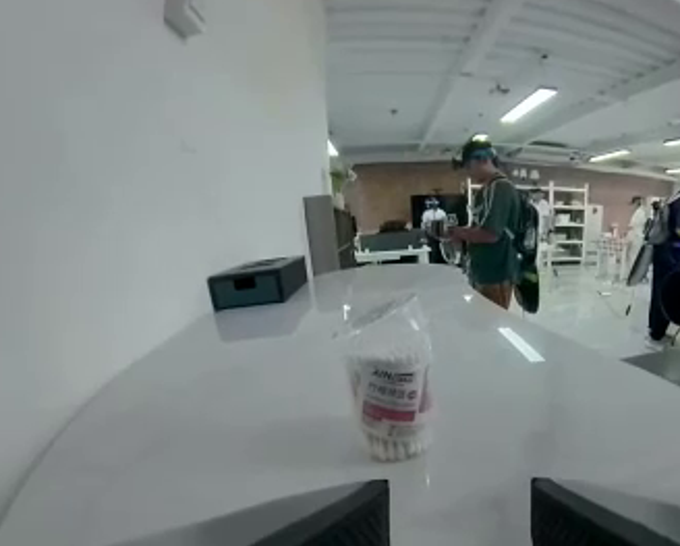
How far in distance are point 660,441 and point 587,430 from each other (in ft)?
0.173

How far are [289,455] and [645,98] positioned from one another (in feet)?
14.531

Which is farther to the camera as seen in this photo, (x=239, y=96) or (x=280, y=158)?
(x=280, y=158)

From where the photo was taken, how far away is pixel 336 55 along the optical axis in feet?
9.193

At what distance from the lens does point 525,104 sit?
2.789 m

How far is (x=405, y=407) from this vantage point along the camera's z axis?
0.165m

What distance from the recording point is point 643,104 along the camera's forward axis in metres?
2.392

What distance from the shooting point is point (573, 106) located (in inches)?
120.68

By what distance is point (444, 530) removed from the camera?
4.44 inches

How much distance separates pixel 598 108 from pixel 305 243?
377.7 centimetres

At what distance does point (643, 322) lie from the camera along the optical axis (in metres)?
2.090

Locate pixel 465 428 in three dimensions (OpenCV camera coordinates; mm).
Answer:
(80, 106, 183)

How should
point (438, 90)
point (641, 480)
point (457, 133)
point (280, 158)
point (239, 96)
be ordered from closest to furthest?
1. point (641, 480)
2. point (239, 96)
3. point (280, 158)
4. point (438, 90)
5. point (457, 133)

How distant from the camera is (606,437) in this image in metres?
0.133

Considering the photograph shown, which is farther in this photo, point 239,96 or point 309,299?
point 239,96

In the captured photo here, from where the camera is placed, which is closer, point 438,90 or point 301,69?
point 301,69

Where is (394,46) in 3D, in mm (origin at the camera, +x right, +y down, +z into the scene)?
(347, -2059, 2632)

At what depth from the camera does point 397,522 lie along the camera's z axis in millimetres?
126

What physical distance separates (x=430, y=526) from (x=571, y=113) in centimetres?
465.5

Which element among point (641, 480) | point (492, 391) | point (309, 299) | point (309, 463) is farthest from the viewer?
point (309, 299)

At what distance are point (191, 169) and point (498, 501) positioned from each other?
0.701 m

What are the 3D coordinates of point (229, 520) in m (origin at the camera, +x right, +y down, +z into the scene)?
(-0.072, 0.129, 0.149)

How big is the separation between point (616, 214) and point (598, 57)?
227.2cm
